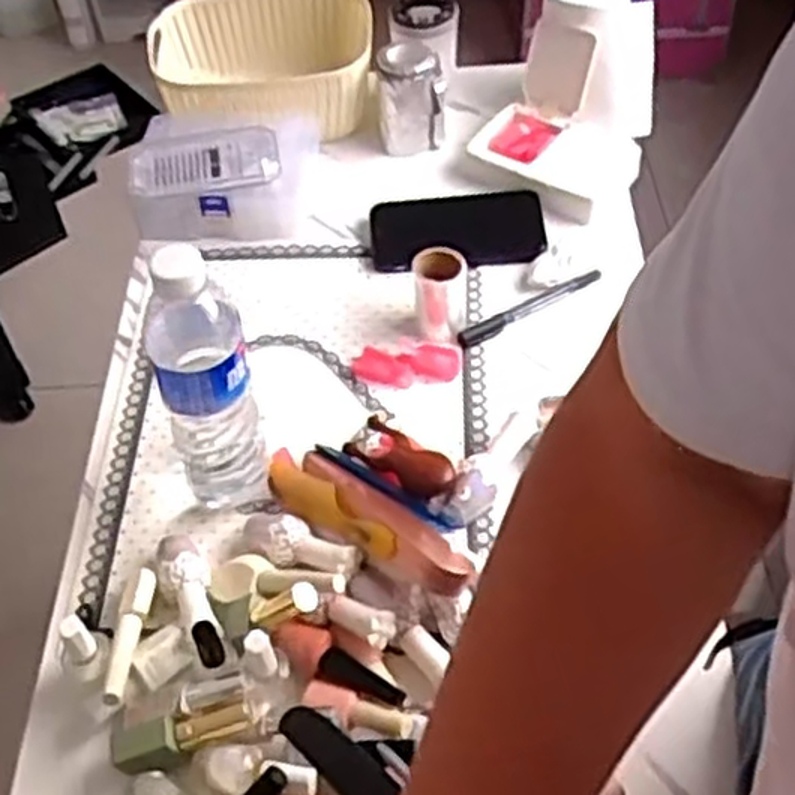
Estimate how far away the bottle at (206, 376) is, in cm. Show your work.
Edge pixels: (174, 242), (228, 509)
Actual span ≈ 18.1 cm
Span in pixels = √((228 − 174)² + (509 − 242)²) = 272 px
Focal length ≈ 1060 px
Distance = focal length × actual span / span in pixels = 1060 × 18.1 / 272 = 70.5 cm
